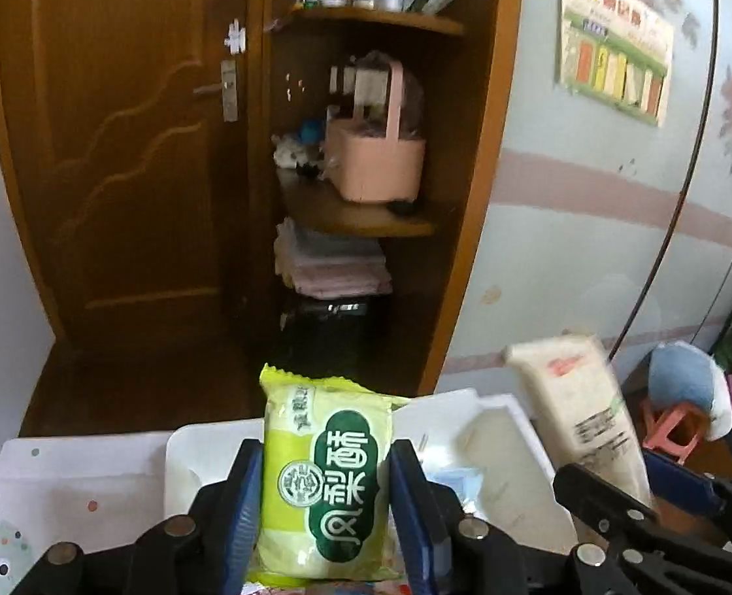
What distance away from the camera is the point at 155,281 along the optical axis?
1.29 m

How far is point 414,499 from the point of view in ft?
0.27

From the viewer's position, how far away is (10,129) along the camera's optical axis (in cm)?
81.3

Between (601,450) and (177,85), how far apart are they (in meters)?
1.25

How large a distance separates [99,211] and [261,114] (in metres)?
0.61

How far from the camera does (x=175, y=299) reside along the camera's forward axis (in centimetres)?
135.3

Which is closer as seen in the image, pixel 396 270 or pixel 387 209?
pixel 387 209

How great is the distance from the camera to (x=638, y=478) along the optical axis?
145 millimetres

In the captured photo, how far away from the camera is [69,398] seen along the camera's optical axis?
1.10 metres

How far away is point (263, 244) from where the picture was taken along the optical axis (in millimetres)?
1325

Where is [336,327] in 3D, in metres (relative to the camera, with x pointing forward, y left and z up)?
(1.106, 0.082, -0.084)

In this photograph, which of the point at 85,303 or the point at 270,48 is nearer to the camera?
the point at 270,48

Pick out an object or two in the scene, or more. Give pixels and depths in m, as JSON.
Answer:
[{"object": "pink basket", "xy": [376, 159], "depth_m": 0.799}, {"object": "beige packet", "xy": [585, 411], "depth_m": 0.155}, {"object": "green pineapple-cake packet", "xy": [327, 486], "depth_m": 0.099}, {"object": "white bin", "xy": [520, 431], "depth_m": 0.336}, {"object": "brown wooden door", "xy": [115, 136], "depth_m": 0.985}]

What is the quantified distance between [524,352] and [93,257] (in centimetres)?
142.4

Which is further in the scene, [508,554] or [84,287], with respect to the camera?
[84,287]

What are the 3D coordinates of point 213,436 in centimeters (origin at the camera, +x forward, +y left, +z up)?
(30.3, 12.7, -11.4)

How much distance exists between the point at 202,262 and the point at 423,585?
1.39 m

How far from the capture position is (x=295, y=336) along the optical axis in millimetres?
1144
